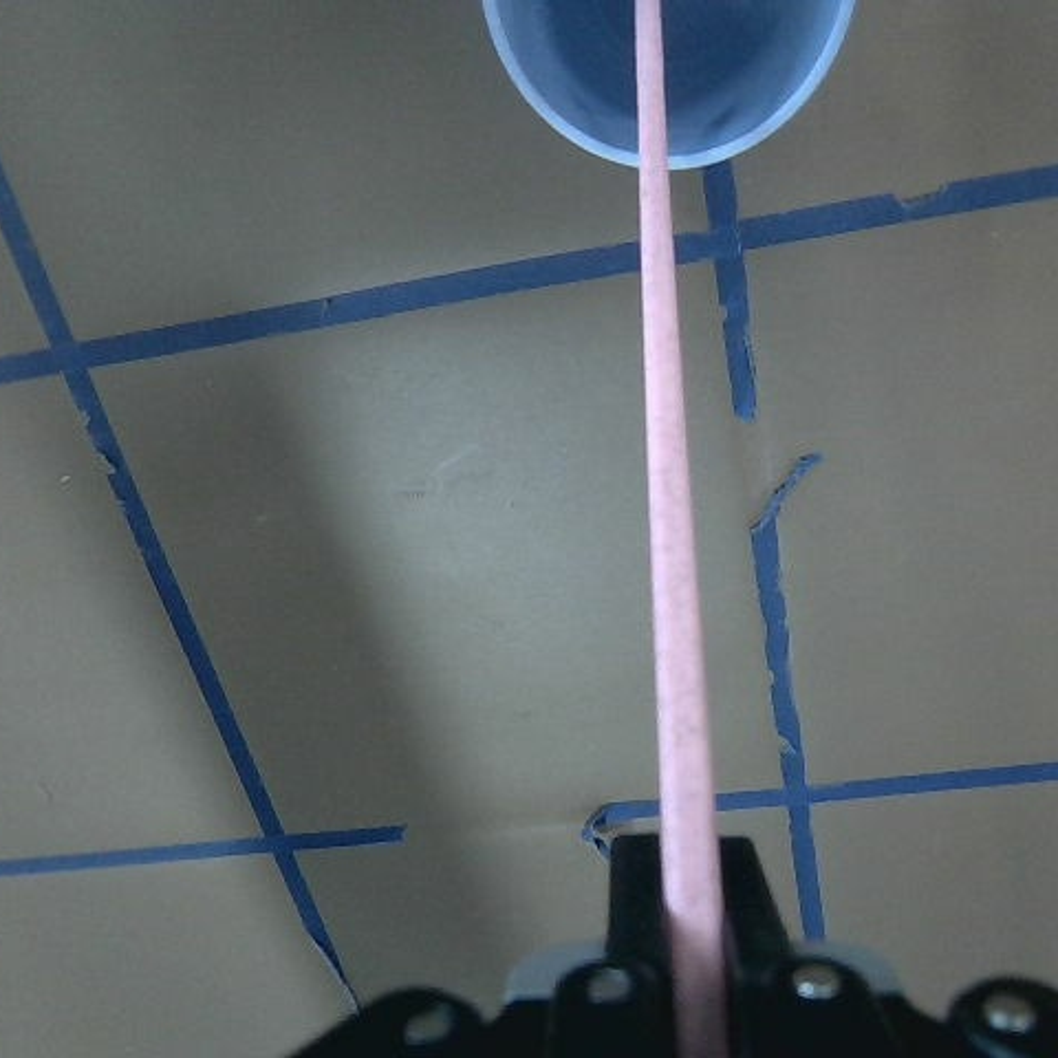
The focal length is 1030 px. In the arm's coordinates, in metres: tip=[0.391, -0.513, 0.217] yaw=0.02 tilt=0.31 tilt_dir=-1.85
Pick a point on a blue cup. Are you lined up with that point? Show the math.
Blue cup: at (545, 38)
Going straight down, the gripper lands at: (695, 439)
Error right in the image ≈ -0.037 m
Error up in the image ≈ 0.129 m
Image right, in the arm's axes = (cos(yaw), sin(yaw)) = (cos(0.02), sin(0.02)) = (1.000, 0.020)
Image up, in the arm's axes = (-sin(yaw), cos(yaw)) = (-0.020, 1.000)
Move = error right × image right + error up × image up = -0.037 × (1.000, 0.020) + 0.129 × (-0.020, 1.000) = (-0.040, 0.128) m
New position = tip + move = (0.391, -0.513) + (-0.040, 0.128) = (0.351, -0.385) m
Length of the move = √((-0.040)² + 0.128²) = 0.134 m
Lined up (within 0.02 m)? 0.134 ≥ 0.02, so no
